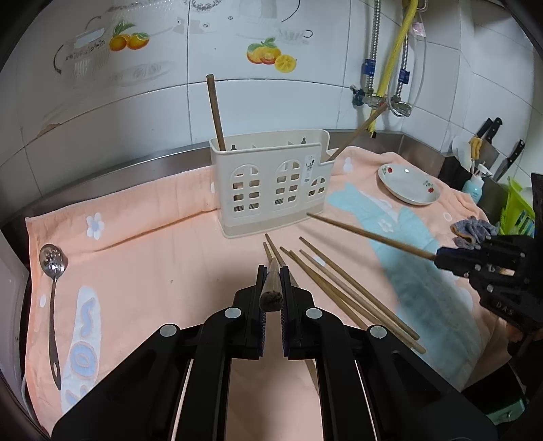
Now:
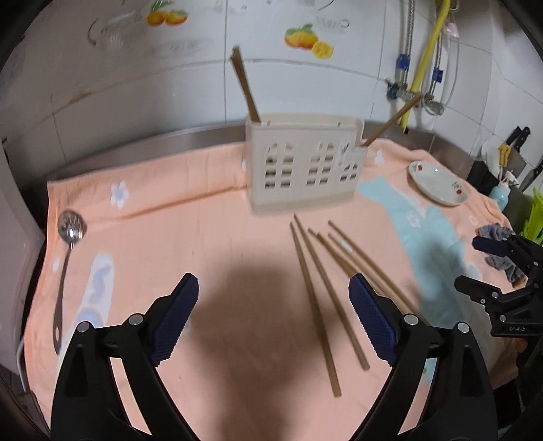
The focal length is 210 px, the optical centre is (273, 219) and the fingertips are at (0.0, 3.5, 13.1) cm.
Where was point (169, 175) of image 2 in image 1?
[141, 204]
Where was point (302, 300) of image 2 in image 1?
[278, 319]
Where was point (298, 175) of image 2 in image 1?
[265, 196]
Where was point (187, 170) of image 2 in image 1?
[157, 197]
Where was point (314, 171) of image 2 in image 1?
[281, 190]
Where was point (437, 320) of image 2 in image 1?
[416, 321]
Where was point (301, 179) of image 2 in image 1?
[269, 200]
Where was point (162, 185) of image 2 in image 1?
[135, 214]
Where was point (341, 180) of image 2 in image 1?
[309, 195]
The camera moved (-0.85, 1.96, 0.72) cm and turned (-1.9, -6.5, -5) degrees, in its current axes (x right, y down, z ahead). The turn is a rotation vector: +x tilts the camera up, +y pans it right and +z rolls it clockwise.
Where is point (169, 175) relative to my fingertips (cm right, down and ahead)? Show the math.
Match in image 1: (141, 204)
Lens distortion: too large to triangulate
Depth by eye ~ 30.7 cm
Right of the camera ~ -17.0 cm
Down from the camera ~ -7.1 cm
From the fingertips = (right, down, depth) - fingertips = (-17.0, -7.1, 30.7) - (0.0, 3.5, 13.1) = (-17.0, -10.6, 17.6) cm
Between the fingers? no
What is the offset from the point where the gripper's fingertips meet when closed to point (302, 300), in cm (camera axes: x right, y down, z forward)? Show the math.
Match in image 1: (278, 319)
Lens distortion: too large to triangulate
Depth by eye ~ 22.1 cm
Right of the camera ~ 3.2 cm
Down from the camera ~ 9.1 cm
From the fingertips = (right, down, depth) - fingertips = (3.2, 9.1, 22.1) - (0.0, 3.5, 13.1) = (3.2, 5.6, 9.0) cm
Between the fingers? no
